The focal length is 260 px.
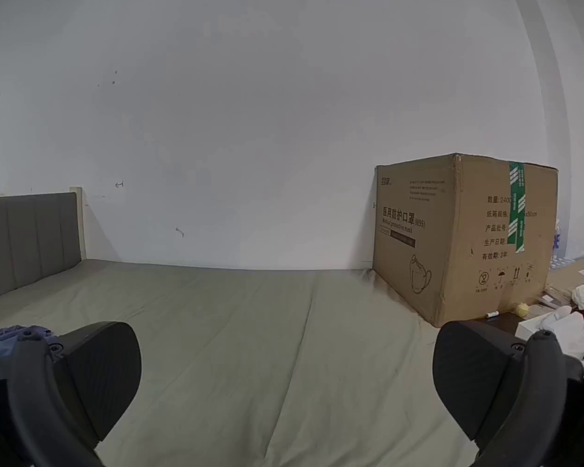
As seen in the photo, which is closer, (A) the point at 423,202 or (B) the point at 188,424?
(B) the point at 188,424

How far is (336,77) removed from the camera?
108.2 cm

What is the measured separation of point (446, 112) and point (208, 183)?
49.98 inches

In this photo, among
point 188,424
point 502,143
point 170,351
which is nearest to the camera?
point 188,424

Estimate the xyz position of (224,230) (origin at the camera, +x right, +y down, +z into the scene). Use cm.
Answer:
(-30.7, -0.8, 118.0)

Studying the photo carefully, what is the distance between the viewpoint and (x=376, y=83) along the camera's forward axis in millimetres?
1098

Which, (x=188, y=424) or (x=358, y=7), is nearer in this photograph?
(x=188, y=424)

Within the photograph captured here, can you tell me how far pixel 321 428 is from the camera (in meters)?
0.364

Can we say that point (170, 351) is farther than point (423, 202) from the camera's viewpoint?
No

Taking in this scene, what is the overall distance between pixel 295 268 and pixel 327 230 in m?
0.229

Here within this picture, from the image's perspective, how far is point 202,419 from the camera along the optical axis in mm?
362

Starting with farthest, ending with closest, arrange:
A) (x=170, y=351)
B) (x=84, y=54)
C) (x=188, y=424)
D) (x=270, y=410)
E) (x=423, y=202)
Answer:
(x=84, y=54)
(x=423, y=202)
(x=170, y=351)
(x=270, y=410)
(x=188, y=424)

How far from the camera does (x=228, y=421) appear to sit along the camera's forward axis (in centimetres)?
36.9

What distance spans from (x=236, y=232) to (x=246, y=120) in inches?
20.16

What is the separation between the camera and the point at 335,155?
3.785 ft

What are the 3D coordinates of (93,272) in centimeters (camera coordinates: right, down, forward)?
(-87.7, 20.1, 96.0)

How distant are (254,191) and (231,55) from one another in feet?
2.190

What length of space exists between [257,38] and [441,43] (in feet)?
3.400

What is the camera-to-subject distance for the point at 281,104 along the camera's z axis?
1.092 metres

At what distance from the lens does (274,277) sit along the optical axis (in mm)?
1101

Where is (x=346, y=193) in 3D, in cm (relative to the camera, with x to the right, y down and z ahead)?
(25.4, -18.2, 119.0)

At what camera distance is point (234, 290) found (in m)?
0.947

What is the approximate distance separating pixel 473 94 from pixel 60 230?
227.5 cm
